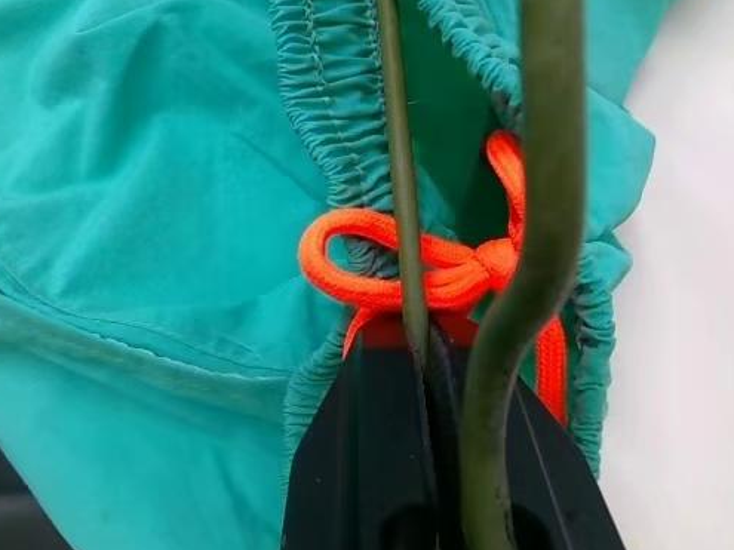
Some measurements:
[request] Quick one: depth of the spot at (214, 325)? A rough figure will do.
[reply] 14 centimeters
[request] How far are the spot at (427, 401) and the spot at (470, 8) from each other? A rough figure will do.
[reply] 6 centimeters
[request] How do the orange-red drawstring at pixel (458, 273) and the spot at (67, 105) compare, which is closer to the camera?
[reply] The orange-red drawstring at pixel (458, 273)
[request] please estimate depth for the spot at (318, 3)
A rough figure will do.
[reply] 11 centimeters
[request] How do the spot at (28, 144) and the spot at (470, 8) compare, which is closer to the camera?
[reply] The spot at (470, 8)
